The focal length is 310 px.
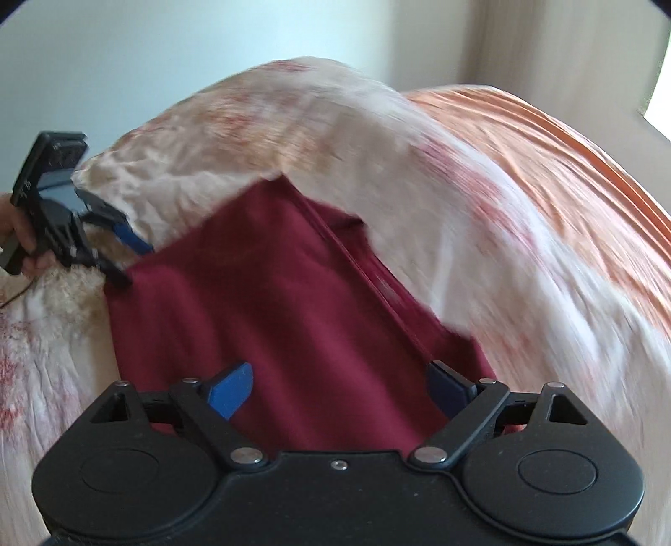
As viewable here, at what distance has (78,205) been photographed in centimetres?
24.3

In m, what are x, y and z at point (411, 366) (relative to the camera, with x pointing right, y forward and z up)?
(0.055, 0.230, -0.059)

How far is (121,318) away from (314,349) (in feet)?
0.708

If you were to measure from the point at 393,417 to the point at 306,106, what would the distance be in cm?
45.0

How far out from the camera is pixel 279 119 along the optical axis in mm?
424

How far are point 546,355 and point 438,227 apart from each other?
0.546 ft

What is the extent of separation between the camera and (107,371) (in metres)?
0.244

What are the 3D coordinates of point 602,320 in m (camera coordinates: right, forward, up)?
(0.313, 0.272, -0.037)

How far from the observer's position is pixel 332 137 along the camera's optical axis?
1.298 feet

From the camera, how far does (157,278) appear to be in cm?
29.4

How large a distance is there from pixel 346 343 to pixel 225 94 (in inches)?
19.87

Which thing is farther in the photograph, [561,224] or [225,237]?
[561,224]

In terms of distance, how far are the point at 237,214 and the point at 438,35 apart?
2197mm

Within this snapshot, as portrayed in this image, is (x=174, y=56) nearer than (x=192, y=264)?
No

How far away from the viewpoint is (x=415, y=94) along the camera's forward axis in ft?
2.593

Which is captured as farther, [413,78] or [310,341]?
[413,78]

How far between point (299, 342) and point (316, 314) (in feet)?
0.095

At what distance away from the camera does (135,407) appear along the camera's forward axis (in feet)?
0.211

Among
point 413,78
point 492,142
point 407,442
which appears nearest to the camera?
point 407,442

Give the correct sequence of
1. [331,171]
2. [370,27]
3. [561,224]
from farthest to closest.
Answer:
[370,27] → [561,224] → [331,171]

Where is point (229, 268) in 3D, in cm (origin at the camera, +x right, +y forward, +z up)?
(-11.0, 29.6, 2.1)

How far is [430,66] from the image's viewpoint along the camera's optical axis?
1.729 meters

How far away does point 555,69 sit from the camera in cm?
128.0
